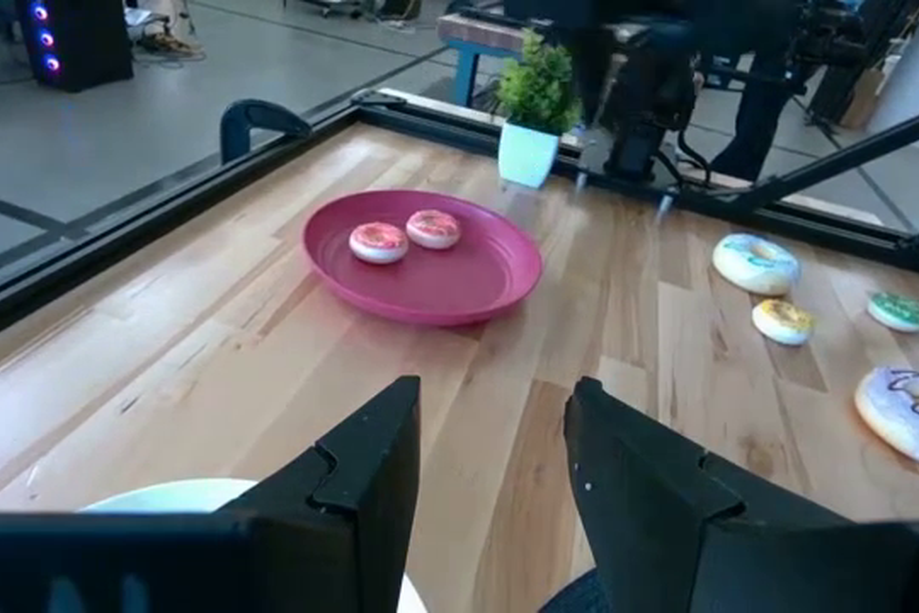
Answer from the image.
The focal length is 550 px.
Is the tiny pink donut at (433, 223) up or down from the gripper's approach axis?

Down.

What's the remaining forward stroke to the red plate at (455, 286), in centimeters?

34.0cm.

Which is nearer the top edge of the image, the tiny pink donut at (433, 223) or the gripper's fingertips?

The tiny pink donut at (433, 223).

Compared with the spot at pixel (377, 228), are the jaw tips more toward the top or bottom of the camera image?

Bottom.

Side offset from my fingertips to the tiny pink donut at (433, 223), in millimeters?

Left 31mm.

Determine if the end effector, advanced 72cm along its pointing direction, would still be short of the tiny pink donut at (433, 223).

No.

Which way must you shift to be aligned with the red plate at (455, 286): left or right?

Left.

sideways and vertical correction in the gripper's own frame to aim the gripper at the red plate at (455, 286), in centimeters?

Left 1.0cm, then down 8.1cm.

